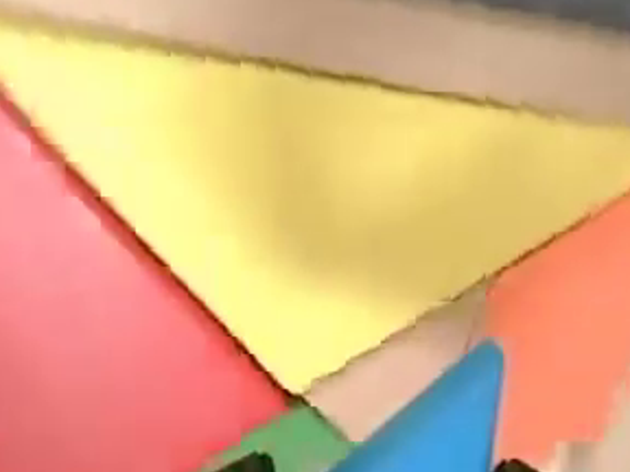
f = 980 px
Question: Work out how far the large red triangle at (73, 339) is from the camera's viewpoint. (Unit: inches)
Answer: Around 5.7 inches.

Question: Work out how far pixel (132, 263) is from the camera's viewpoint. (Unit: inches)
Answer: Around 5.6 inches.

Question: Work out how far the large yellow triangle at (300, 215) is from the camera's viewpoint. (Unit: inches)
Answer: Around 5.5 inches.

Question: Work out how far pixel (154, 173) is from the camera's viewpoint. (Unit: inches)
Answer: Around 5.4 inches.

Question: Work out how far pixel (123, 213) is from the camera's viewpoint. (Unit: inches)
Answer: Around 5.5 inches.

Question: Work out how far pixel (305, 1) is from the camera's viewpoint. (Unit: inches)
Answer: Around 4.9 inches.

